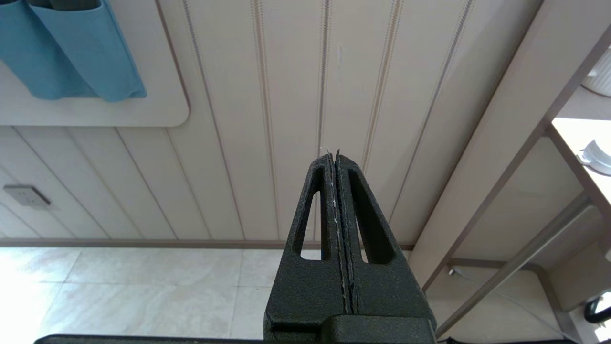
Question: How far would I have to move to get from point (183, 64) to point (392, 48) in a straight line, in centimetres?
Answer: Around 38.9cm.

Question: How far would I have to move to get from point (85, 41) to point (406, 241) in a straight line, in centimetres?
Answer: Around 107.1cm.

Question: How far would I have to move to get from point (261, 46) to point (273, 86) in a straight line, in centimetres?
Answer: Around 8.3cm.

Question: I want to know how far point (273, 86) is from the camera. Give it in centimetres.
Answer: Close to 61.6cm.

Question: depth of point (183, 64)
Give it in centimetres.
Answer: About 58.2cm.

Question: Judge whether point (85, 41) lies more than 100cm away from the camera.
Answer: No.

